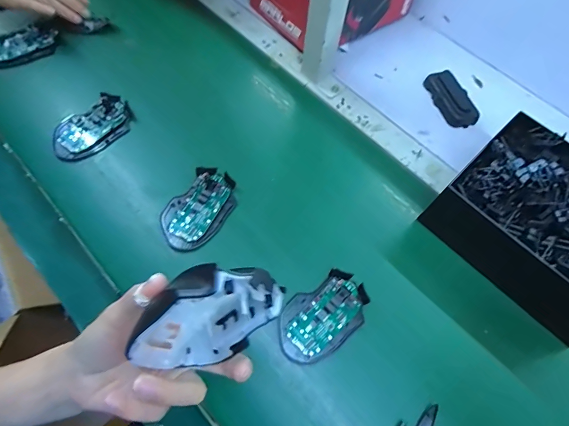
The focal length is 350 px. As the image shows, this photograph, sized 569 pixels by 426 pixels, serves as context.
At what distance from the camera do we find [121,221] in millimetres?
469

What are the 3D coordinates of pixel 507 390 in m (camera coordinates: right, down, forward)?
(0.257, 0.206, 0.408)

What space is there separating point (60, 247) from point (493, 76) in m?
0.725

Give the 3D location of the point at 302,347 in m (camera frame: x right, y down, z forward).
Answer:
(0.020, 0.149, 0.391)

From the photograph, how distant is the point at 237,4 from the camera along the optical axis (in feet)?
2.140

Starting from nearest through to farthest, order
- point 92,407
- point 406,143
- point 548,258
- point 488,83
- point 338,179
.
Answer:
point 92,407 → point 548,258 → point 406,143 → point 488,83 → point 338,179

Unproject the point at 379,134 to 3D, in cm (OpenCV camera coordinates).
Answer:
(14.5, -12.1, 54.3)

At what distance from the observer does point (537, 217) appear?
40.6 cm

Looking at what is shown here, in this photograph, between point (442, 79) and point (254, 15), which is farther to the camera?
point (254, 15)

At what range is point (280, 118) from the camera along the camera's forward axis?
2.397ft

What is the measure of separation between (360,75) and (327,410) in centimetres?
50.2

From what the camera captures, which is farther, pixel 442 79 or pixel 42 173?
pixel 442 79

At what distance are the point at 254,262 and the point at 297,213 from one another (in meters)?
0.162

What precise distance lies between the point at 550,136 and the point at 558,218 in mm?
123

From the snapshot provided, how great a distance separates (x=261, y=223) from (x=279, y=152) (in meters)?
0.185

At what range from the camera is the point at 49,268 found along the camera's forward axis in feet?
1.490

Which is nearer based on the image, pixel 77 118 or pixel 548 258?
pixel 548 258

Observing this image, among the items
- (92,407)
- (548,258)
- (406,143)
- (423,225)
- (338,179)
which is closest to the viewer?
(92,407)

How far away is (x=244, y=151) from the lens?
29.88 inches

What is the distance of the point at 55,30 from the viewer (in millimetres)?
583

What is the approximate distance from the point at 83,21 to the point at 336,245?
2.265 ft

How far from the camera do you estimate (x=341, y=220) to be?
2.869 ft

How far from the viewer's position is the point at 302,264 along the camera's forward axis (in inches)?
36.21
